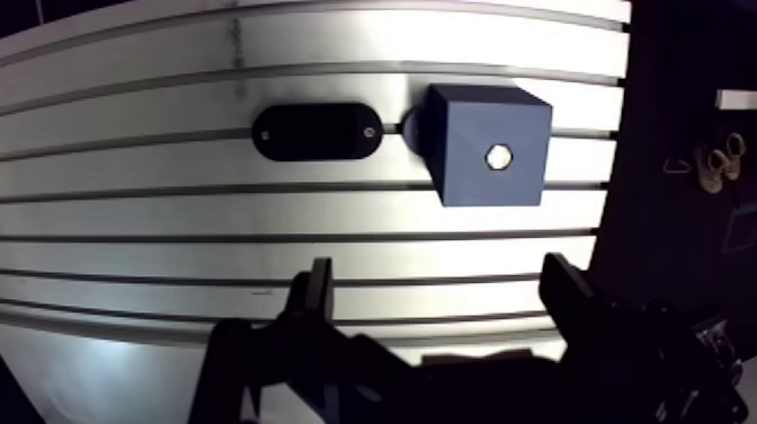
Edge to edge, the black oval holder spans 4.5 cm.
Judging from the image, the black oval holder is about 10.4 cm long.
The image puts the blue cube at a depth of 27.6 cm.
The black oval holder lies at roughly 33.2 cm from the camera.
